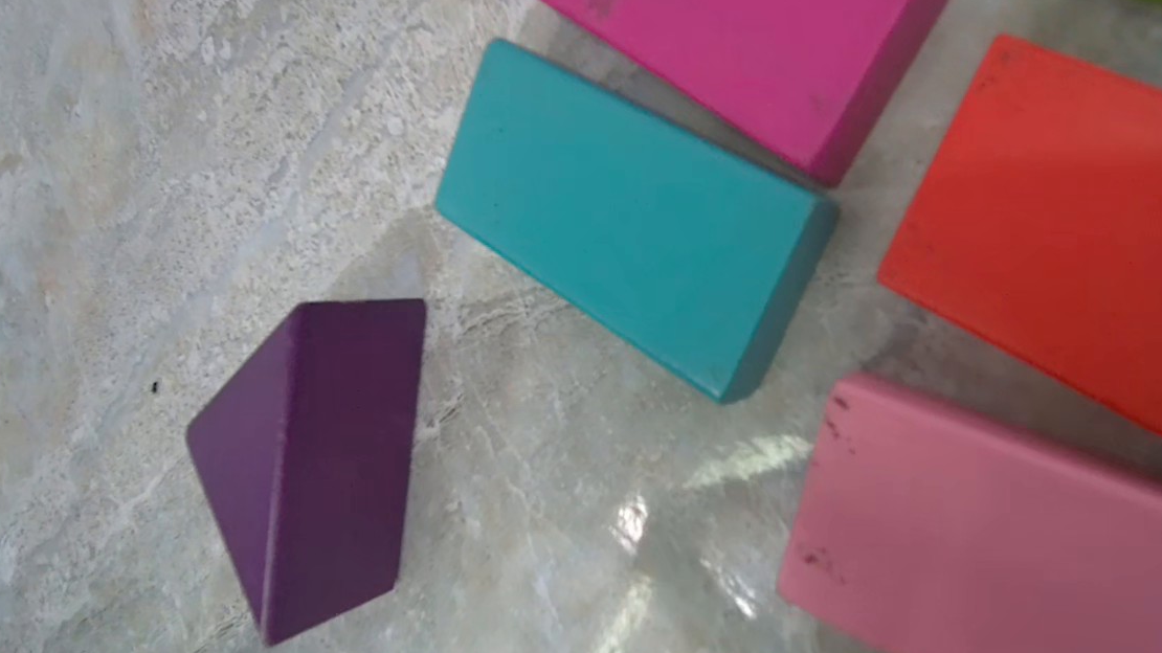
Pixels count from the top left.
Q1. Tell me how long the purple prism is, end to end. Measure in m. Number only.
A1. 0.057

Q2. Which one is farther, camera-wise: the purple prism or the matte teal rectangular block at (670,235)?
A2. purple prism

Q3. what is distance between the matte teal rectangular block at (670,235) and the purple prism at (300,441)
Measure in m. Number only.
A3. 0.074

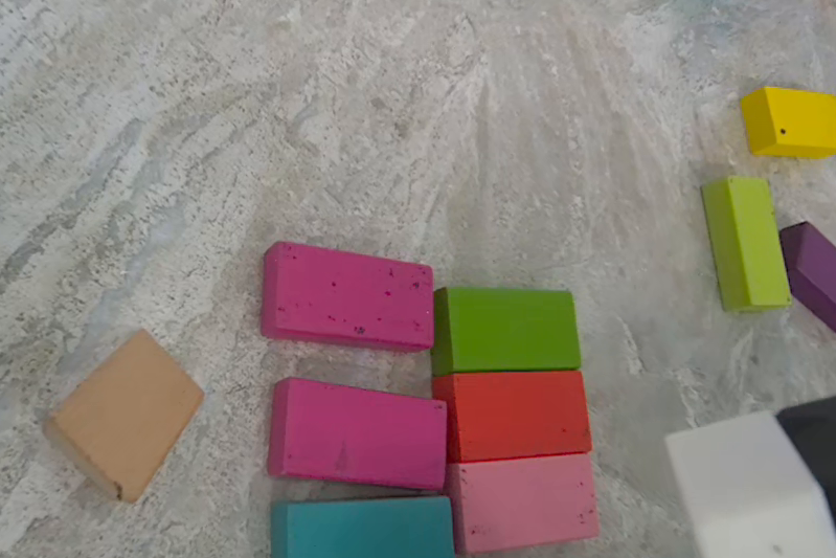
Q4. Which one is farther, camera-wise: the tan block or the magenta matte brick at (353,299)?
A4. magenta matte brick

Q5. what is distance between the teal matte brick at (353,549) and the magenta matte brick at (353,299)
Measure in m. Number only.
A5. 0.075

